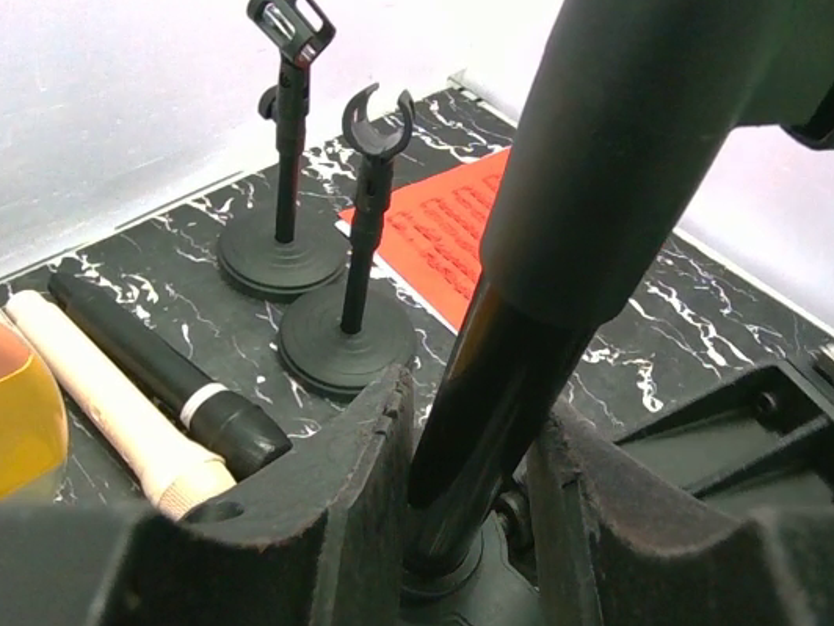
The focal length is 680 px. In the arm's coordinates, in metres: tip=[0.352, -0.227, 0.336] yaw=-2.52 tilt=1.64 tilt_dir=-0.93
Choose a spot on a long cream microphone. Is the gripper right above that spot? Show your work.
Long cream microphone: pixel (181, 473)
Where the gripper would land: below the image
Gap right in the image ~ -0.106 m
Gap up in the image ~ 0.119 m
Image right, in the arm's axes = (cos(yaw), sin(yaw)) = (cos(-2.52), sin(-2.52)) = (-0.813, -0.582)
Image up, in the arm's axes = (-sin(yaw), cos(yaw)) = (0.582, -0.813)
Move = gap right * image right + gap up * image up = -0.106 * (-0.813, -0.582) + 0.119 * (0.582, -0.813) = (0.155, -0.035) m
Goal = tip + move = (0.352, -0.227) + (0.155, -0.035) = (0.507, -0.262) m
Length of the move = sqrt(0.155**2 + (-0.035)**2) = 0.159 m
Lined up (within 0.02 m)? 0.159 >= 0.02, so no
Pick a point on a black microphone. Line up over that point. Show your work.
Black microphone: pixel (226, 424)
Where the gripper would land: below the image
Gap right in the image ~ -0.090 m
Gap up in the image ~ 0.160 m
Image right, in the arm's axes = (cos(yaw), sin(yaw)) = (cos(-2.52), sin(-2.52)) = (-0.813, -0.582)
Image up, in the arm's axes = (-sin(yaw), cos(yaw)) = (0.582, -0.813)
Move = gap right * image right + gap up * image up = -0.090 * (-0.813, -0.582) + 0.160 * (0.582, -0.813) = (0.166, -0.078) m
Goal = tip + move = (0.352, -0.227) + (0.166, -0.078) = (0.518, -0.305) m
Length of the move = sqrt(0.166**2 + (-0.078)**2) = 0.183 m
Already lined up (within 0.02 m)? 0.183 >= 0.02, so no
